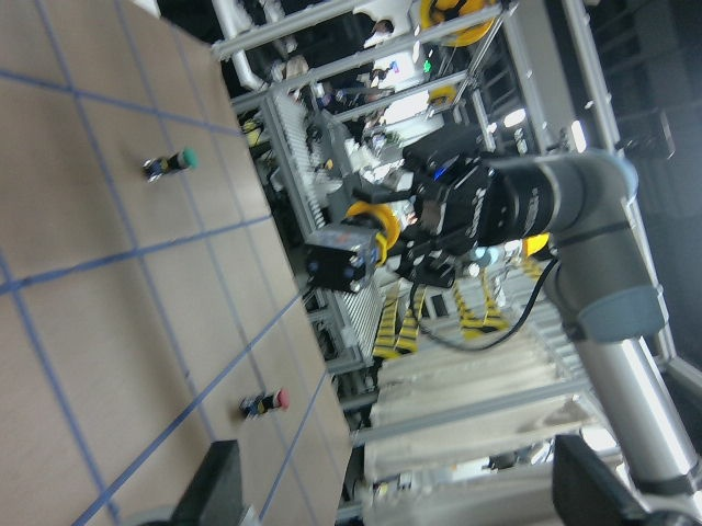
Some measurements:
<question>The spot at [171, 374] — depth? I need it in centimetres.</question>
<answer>60.3 centimetres</answer>
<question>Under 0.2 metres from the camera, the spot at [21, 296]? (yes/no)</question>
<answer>No</answer>
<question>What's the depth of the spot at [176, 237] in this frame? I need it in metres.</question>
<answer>0.688 metres</answer>
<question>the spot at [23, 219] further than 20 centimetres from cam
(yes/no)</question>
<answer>Yes</answer>
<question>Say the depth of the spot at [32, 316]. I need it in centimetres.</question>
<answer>43.9 centimetres</answer>
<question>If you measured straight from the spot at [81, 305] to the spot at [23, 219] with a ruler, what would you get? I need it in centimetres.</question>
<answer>9.5 centimetres</answer>
